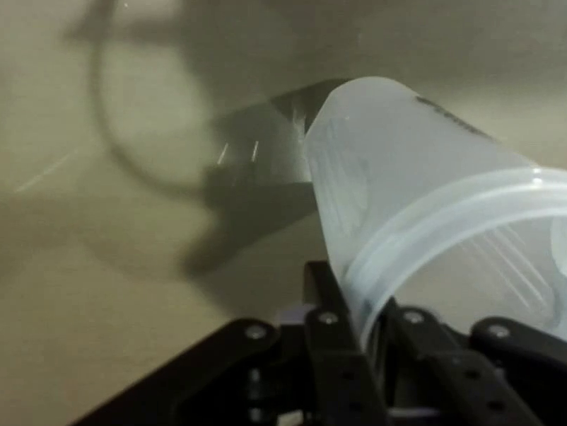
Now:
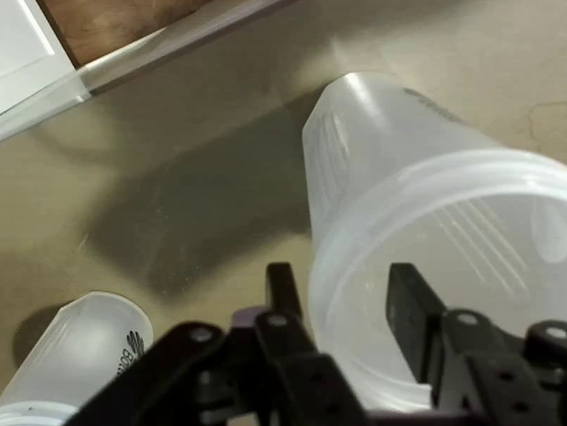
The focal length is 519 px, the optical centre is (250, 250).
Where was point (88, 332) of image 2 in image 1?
out of view
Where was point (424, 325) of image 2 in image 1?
on the gripper
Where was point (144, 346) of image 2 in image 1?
out of view
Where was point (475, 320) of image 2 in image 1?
on the gripper
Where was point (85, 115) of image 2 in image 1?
out of view
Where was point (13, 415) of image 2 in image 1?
out of view
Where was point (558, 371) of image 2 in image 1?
on the gripper
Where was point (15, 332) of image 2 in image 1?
out of view
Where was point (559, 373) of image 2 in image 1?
on the gripper
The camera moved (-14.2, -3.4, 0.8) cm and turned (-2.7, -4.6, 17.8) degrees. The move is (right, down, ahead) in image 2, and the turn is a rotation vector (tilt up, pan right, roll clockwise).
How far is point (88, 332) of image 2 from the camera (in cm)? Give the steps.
In image 1: out of view, so can't triangulate
Depth by eye ≈ 32.3 cm
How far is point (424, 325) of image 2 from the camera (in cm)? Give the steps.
In image 1: it moves with the camera, so can't triangulate
Depth by eye ≈ 13.5 cm
